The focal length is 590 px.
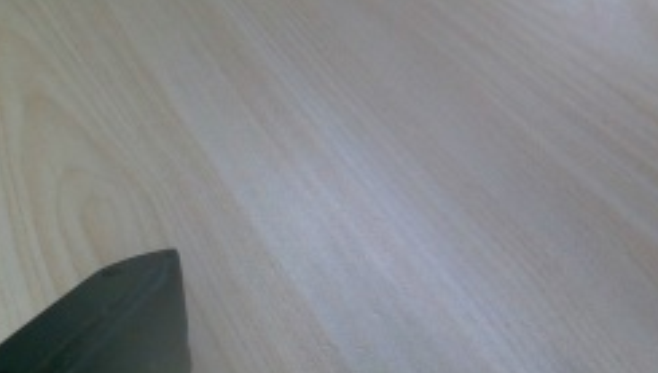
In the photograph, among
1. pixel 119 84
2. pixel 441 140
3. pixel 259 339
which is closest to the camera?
pixel 259 339

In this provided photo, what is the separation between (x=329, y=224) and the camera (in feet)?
0.53

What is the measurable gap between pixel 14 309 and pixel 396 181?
0.11 metres

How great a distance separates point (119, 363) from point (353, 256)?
90mm

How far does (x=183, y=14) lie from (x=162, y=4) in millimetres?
11

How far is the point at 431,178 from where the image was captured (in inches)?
6.49

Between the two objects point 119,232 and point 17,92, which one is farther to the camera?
point 17,92

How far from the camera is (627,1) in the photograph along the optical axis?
19.1 centimetres

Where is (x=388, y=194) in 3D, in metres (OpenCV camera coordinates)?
(0.017, 0.002, 0.164)

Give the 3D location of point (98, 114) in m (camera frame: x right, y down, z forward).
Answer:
(-0.072, -0.023, 0.198)

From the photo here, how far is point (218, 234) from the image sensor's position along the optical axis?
16.6cm

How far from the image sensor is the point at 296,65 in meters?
0.20

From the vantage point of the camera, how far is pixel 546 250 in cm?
14.7

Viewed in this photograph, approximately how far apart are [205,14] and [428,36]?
0.08 metres

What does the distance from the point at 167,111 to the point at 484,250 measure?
0.358 feet

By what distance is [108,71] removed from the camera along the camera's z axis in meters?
0.21

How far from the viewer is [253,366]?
0.473ft

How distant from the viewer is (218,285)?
15.8 cm

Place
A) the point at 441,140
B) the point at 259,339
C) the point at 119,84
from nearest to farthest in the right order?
the point at 259,339 < the point at 441,140 < the point at 119,84

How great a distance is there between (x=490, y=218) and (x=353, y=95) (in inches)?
2.39

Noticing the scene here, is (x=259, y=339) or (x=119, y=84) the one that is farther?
(x=119, y=84)

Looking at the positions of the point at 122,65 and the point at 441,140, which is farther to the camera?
the point at 122,65

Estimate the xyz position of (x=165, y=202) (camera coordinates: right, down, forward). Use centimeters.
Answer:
(-4.6, 0.5, 17.5)
